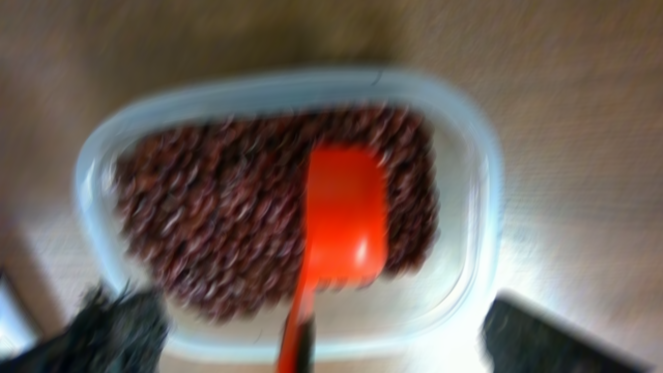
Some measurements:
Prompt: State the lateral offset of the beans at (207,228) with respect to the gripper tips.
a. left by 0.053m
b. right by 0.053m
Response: a.

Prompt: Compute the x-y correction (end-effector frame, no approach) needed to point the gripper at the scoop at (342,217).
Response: right by 0.005m; up by 0.009m

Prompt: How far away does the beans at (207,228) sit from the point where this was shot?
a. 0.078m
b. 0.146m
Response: b.

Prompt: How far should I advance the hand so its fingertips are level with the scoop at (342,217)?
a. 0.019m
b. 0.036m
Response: b.

